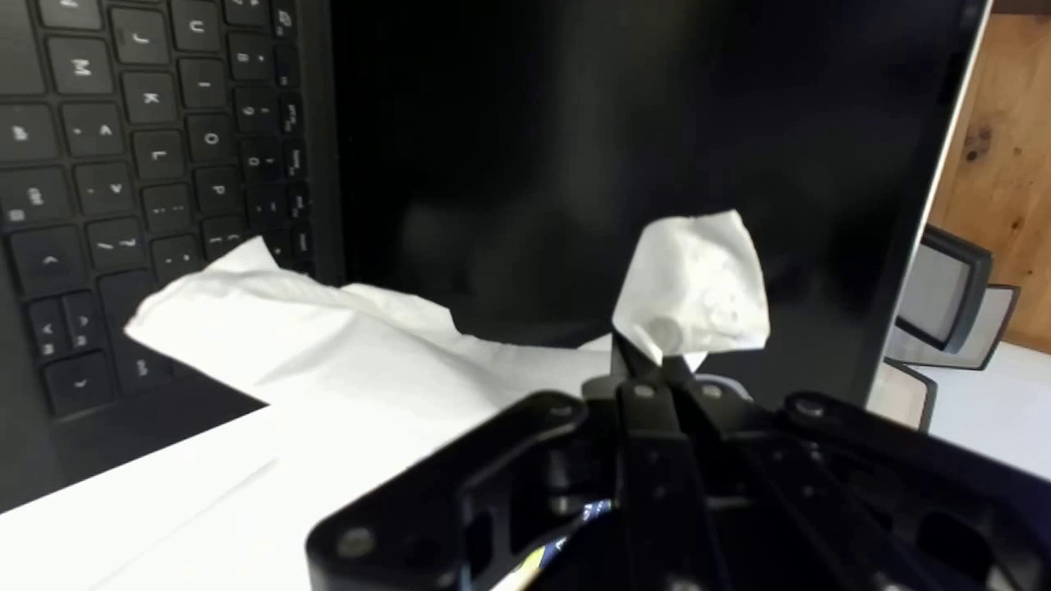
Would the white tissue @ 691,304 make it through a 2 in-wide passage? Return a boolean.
true
